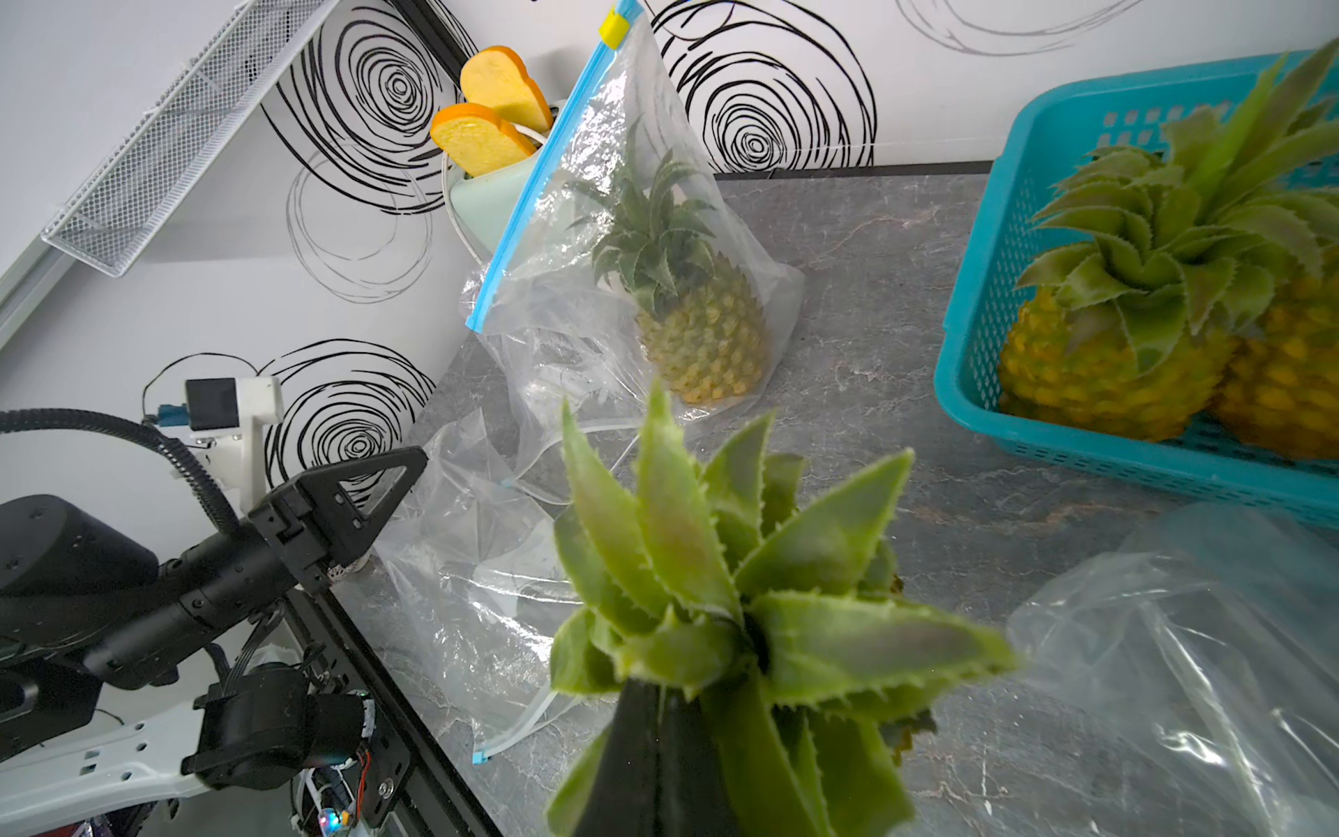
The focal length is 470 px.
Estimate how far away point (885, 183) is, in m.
0.505
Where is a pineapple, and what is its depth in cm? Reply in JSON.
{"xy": [1123, 338], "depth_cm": 22.9}
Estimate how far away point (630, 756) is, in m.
0.068
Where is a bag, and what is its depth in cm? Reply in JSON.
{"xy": [630, 286], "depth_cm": 33.8}
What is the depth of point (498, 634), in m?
0.495
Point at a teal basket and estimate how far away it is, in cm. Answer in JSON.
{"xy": [1081, 117], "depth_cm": 33.4}
